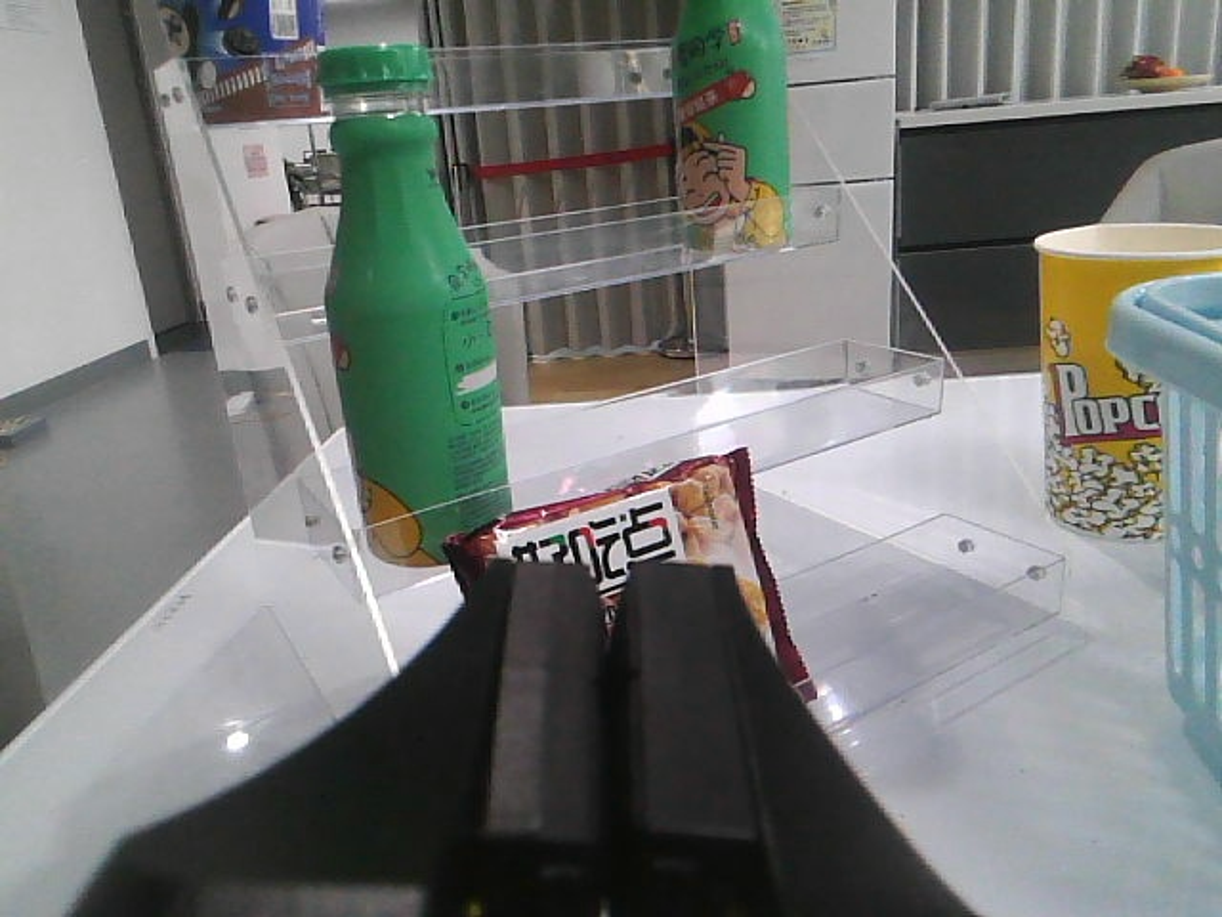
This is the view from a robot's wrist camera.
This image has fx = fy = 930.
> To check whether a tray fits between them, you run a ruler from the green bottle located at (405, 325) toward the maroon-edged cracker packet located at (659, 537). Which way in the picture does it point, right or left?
right
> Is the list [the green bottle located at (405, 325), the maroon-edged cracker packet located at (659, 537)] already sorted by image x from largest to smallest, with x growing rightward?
no
